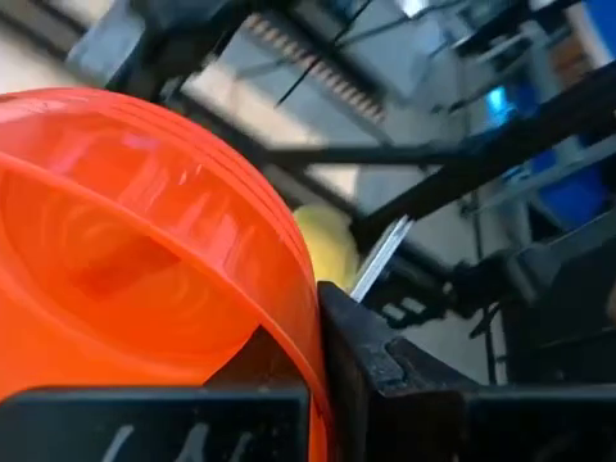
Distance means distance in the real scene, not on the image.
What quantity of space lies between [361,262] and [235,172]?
50.7cm

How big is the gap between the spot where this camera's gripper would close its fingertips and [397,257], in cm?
56.5

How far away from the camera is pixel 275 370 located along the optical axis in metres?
0.064

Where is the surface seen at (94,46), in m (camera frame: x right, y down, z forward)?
(-0.243, -0.209, 0.452)

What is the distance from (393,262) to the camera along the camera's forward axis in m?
0.651

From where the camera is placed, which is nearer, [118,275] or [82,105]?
[82,105]

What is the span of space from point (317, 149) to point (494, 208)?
2.357 m

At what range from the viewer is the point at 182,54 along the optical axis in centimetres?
43.6

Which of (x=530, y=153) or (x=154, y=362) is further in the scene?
(x=530, y=153)

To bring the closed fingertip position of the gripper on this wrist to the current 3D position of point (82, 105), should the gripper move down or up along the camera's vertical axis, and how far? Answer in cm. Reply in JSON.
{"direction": "up", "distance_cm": 4.6}

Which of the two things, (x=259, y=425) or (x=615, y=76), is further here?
(x=615, y=76)

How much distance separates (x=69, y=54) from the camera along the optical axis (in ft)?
1.491

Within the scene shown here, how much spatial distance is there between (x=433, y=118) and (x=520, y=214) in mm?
774

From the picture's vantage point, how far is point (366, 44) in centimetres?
87.5

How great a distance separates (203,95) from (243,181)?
1.677 ft

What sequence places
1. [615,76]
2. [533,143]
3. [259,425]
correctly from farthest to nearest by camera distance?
[533,143], [615,76], [259,425]

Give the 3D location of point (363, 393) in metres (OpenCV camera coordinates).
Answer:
(0.009, 0.026, 0.067)

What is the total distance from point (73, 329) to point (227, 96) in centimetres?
52.2

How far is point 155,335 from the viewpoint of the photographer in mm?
132

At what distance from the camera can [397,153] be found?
505 mm

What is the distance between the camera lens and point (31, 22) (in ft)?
1.459

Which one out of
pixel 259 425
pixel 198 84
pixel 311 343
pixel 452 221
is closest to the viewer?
pixel 259 425

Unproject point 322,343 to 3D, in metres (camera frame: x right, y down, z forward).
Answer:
(0.003, 0.025, 0.091)

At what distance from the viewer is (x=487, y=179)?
18.94 inches

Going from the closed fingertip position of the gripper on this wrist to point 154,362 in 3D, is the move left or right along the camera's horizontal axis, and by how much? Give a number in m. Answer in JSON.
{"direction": "left", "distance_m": 0.052}

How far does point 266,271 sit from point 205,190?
20 millimetres

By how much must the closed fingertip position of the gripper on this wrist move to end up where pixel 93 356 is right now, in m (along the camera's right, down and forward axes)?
(-0.072, 0.021, 0.019)
